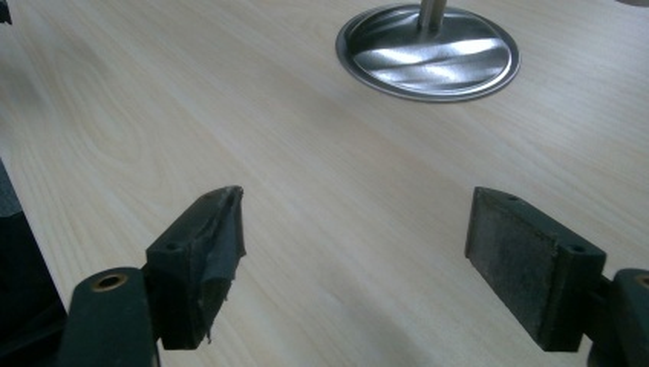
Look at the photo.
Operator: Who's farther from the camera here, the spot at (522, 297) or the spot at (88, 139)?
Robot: the spot at (88, 139)
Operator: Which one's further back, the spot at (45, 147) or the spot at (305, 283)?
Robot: the spot at (45, 147)
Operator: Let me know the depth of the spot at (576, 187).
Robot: about 19.1 cm
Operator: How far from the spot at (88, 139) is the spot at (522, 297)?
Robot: about 26.1 cm
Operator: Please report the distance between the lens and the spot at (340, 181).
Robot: about 19.8 cm
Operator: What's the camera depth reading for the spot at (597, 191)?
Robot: about 18.8 cm
